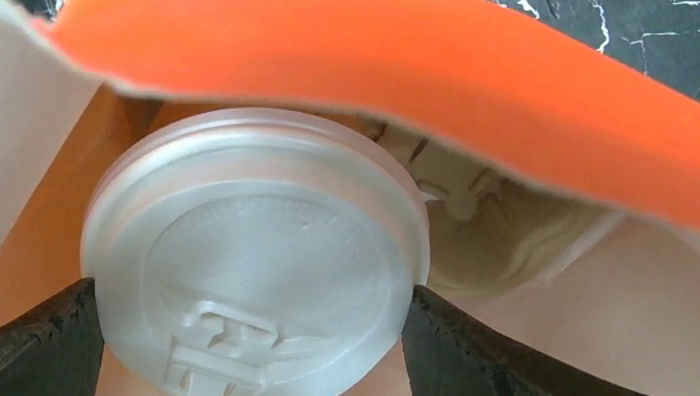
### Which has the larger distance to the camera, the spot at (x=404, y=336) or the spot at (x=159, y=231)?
Of the two, the spot at (x=404, y=336) and the spot at (x=159, y=231), the farther is the spot at (x=404, y=336).

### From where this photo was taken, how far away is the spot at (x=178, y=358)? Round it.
The spot at (x=178, y=358) lies at roughly 14 cm from the camera.

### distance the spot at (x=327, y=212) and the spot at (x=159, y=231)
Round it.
Measured point to point, the spot at (x=327, y=212) and the spot at (x=159, y=231) are 4 cm apart.

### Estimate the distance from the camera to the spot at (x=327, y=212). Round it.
Seen from the camera, the spot at (x=327, y=212) lies at a depth of 12 cm.

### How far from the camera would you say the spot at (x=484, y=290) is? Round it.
Measured from the camera, the spot at (x=484, y=290) is 22 cm away.

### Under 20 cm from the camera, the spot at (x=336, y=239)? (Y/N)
Y

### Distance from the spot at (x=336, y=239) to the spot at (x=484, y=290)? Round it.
Going straight from the spot at (x=484, y=290) to the spot at (x=336, y=239) covers 11 cm.

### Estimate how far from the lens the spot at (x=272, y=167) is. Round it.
Looking through the camera, the spot at (x=272, y=167) is about 12 cm away.

